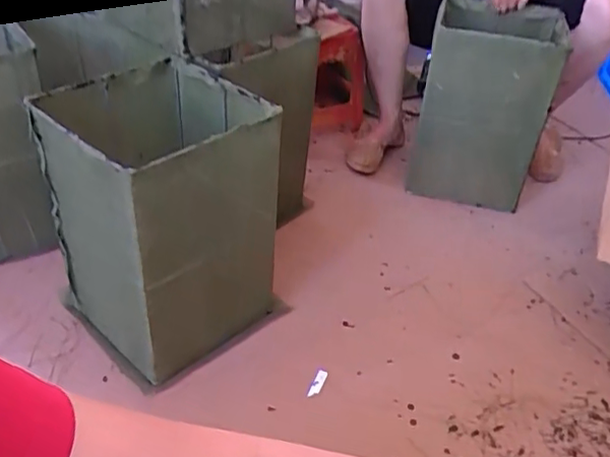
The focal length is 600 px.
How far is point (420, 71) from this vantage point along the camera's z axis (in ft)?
6.78

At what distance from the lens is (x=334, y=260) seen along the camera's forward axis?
1.35 m

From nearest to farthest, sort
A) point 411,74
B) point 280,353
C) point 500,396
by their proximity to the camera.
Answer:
point 500,396
point 280,353
point 411,74

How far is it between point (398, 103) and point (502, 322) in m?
0.81

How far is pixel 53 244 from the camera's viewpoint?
1.16 m

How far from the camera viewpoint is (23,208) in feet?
3.71

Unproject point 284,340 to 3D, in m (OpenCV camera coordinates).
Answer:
(-0.039, 0.212, 1.137)

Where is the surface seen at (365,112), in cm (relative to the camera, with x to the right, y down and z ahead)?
(18.9, -36.4, 188.2)

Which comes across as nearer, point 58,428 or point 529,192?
point 58,428

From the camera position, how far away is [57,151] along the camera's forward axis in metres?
0.86

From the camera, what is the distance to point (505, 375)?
1.06 metres

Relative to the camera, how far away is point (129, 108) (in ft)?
3.27

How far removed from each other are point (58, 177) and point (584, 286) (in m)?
1.03

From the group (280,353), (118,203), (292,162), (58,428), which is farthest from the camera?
(292,162)

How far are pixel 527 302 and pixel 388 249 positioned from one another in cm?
30.8

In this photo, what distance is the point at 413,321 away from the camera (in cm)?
114.8

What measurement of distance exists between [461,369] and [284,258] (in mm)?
466

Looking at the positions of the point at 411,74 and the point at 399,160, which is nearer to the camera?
the point at 399,160

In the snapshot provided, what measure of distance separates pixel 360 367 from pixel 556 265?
0.56 meters

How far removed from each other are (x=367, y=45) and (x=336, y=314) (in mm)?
846

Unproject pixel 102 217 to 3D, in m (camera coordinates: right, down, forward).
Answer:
(-0.285, -0.015, 0.845)

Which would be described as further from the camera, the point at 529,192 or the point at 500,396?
the point at 529,192

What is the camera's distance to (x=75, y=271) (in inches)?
40.79
